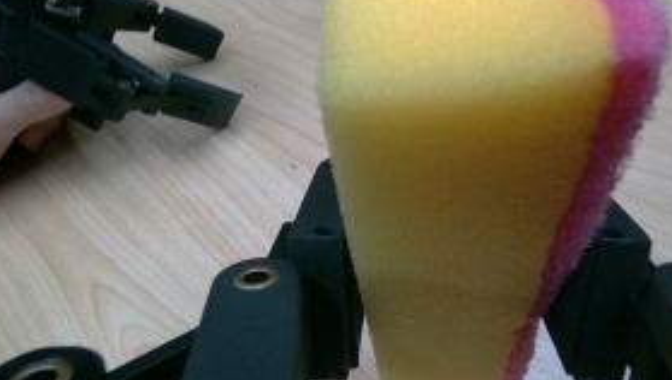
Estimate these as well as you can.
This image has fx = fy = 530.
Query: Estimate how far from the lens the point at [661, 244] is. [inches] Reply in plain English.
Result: The point at [661, 244] sits 8.1 inches from the camera.
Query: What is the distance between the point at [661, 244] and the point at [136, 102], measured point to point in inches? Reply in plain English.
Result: A straight line from the point at [661, 244] to the point at [136, 102] would be 10.0 inches long.
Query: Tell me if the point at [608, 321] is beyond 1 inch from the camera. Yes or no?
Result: yes
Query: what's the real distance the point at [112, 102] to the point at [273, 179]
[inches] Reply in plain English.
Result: The Euclidean distance from the point at [112, 102] to the point at [273, 179] measures 3.3 inches.
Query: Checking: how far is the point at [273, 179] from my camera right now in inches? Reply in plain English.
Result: From where the picture was taken, the point at [273, 179] is about 11.1 inches away.
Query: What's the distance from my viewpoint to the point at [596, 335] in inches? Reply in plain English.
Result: From where the picture was taken, the point at [596, 335] is about 2.9 inches away.
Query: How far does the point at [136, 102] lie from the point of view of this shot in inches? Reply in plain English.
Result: In this image, the depth of the point at [136, 102] is roughly 10.8 inches.
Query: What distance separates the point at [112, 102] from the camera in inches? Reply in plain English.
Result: Measured from the camera, the point at [112, 102] is 10.5 inches away.
